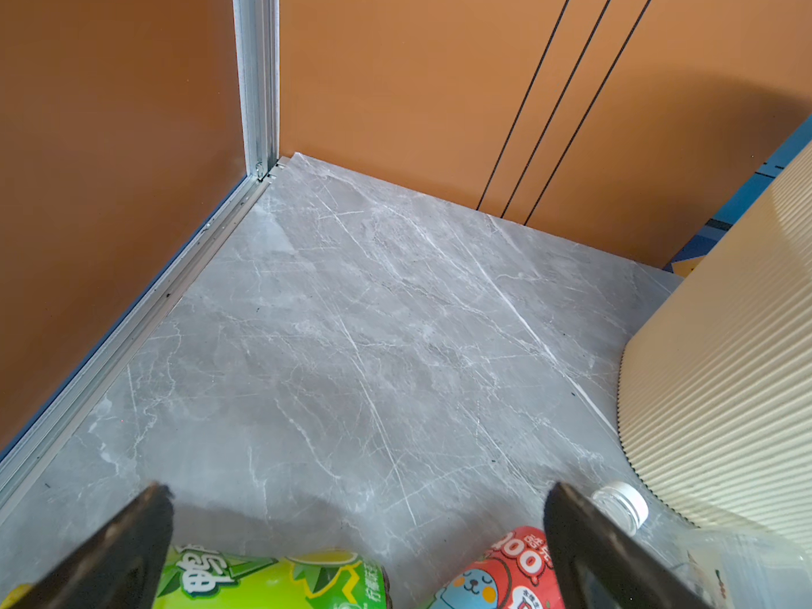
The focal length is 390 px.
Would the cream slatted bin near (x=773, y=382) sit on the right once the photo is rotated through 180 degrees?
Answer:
No
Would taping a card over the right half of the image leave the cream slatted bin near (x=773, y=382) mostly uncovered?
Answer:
No
